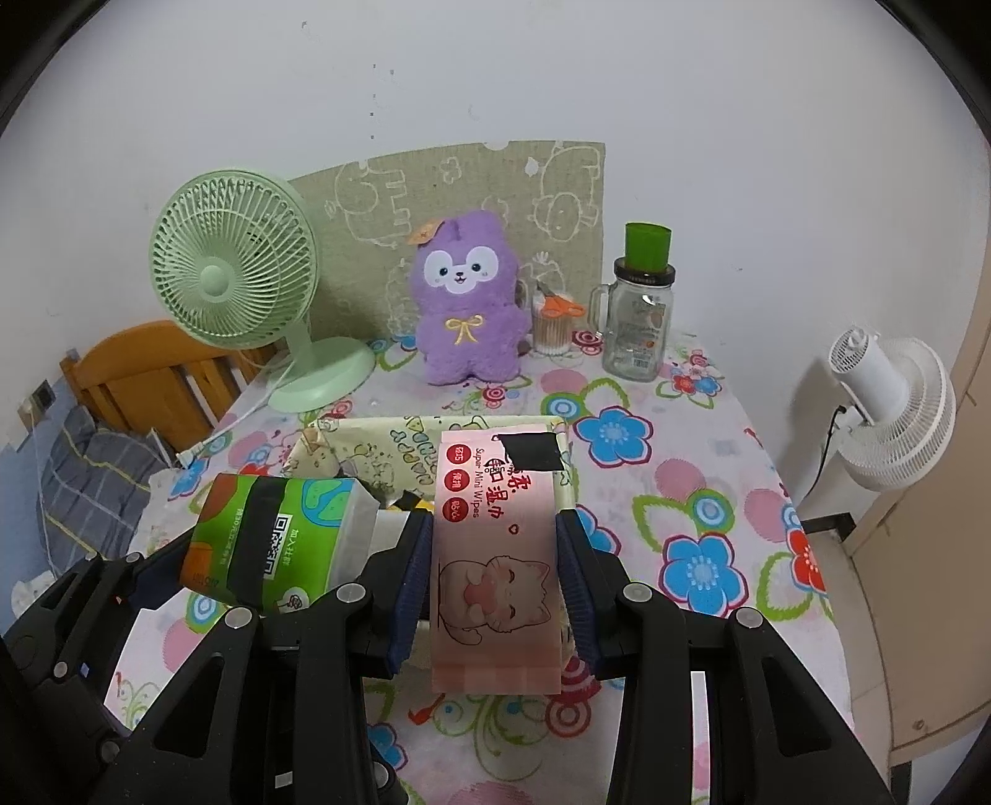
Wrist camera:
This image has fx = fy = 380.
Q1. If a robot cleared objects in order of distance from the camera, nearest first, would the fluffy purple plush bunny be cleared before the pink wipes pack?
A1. no

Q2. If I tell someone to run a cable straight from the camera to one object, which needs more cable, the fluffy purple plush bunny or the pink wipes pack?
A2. the fluffy purple plush bunny

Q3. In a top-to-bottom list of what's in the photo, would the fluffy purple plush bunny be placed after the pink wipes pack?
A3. no

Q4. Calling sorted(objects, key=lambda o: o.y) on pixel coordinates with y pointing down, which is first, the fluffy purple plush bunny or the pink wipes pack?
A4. the fluffy purple plush bunny

